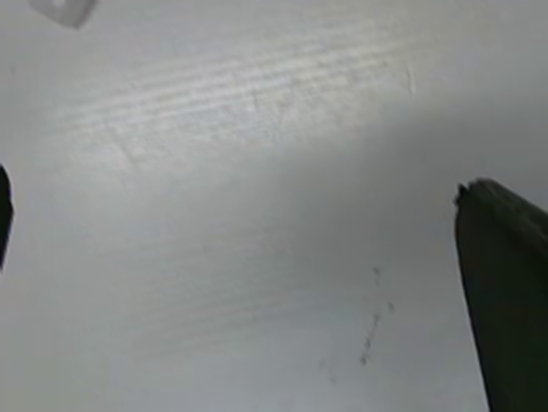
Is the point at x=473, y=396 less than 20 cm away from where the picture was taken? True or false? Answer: false
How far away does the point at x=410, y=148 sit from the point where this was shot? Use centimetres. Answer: Approximately 33.6 cm.
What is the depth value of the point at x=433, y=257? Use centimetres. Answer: About 34.0 cm.
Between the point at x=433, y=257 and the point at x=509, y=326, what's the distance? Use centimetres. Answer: Around 22.2 cm.
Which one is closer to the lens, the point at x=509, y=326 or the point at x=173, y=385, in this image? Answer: The point at x=509, y=326 is nearer the lens.
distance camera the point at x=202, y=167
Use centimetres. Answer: The camera is 34.8 cm from the point at x=202, y=167.
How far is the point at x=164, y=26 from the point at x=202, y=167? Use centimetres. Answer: My estimate is 6.2 cm.
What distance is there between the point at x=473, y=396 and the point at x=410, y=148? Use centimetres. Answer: 10.2 cm
